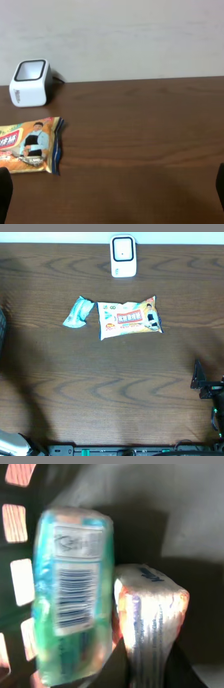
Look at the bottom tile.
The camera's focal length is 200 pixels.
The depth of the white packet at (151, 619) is 71 millimeters.
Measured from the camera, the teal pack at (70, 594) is 89 millimeters away.
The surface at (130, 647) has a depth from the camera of 72 millimeters.
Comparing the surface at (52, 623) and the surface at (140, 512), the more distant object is the surface at (140, 512).
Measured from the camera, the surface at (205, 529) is 100 millimeters away.
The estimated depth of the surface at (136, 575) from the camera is 94 millimeters.
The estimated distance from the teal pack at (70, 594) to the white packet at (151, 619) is 37 millimeters.
